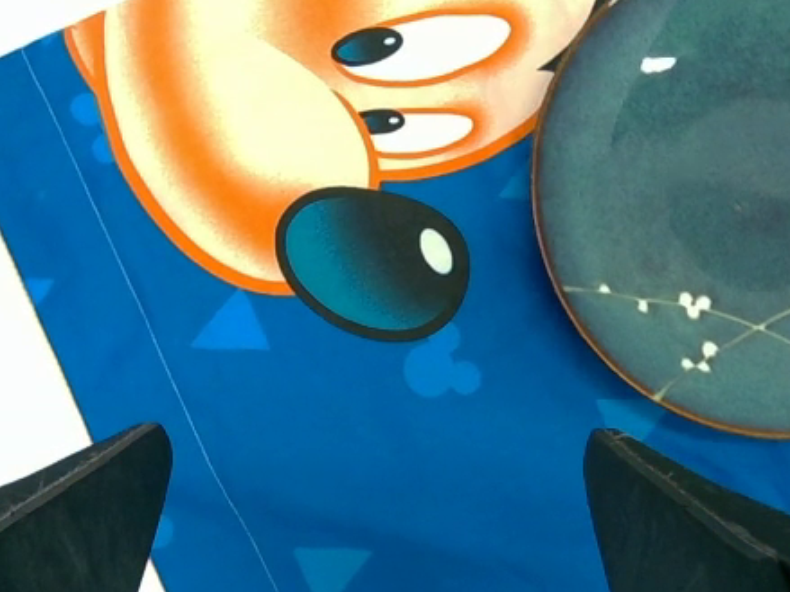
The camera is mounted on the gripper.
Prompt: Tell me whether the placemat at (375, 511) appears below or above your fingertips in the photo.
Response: In the photo, the placemat at (375, 511) is below the fingertips.

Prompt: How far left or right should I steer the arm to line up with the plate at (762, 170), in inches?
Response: My estimate is 6.5in to the right.

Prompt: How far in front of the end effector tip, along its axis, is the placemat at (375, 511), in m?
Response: 0.067m in the pointing direction.

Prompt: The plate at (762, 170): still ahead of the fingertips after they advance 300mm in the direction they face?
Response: no

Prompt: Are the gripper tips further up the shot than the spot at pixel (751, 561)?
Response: Yes.

